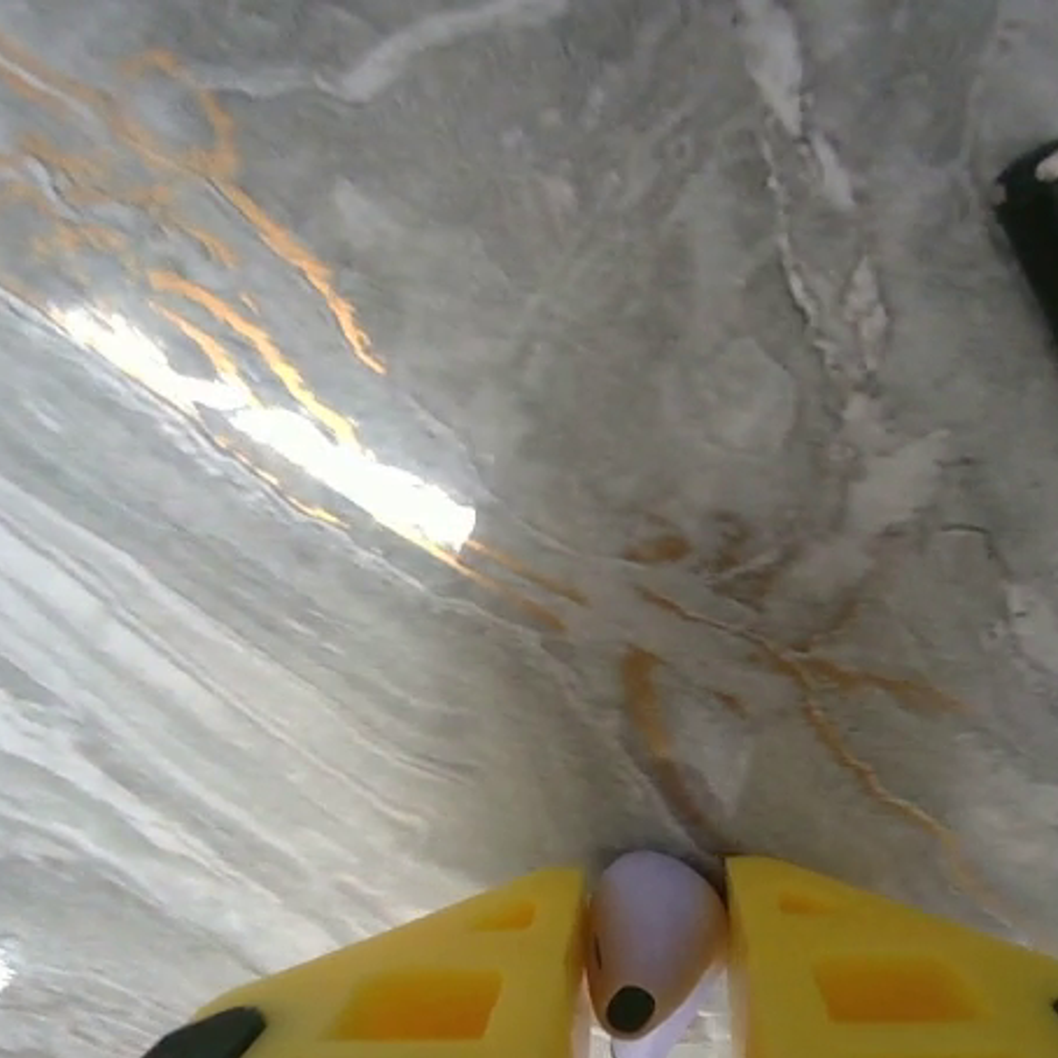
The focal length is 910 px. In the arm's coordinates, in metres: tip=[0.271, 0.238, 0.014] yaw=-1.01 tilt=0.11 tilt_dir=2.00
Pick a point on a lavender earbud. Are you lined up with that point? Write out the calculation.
Lavender earbud: at (656, 940)
Spot straight below the gripper: (656, 904)
Offset right in the picture ~ 0.001 m
Offset up in the picture ~ 0.001 m
Picture right, in the arm's axes = (cos(yaw), sin(yaw)) = (cos(-1.01), sin(-1.01)) = (0.532, -0.847)
Picture up, in the arm's axes = (-sin(yaw), cos(yaw)) = (0.847, 0.532)
Move = offset right * picture right + offset up * picture up = 0.001 * (0.532, -0.847) + 0.001 * (0.847, 0.532) = (0.001, 0.000) m
Target = tip + move = (0.271, 0.238) + (0.001, 0.000) = (0.272, 0.238) m
Length of the move = sqrt(0.001**2 + 0.000**2) = 0.001 m
Lined up (within 0.02 m)? 0.001 < 0.02, so yes
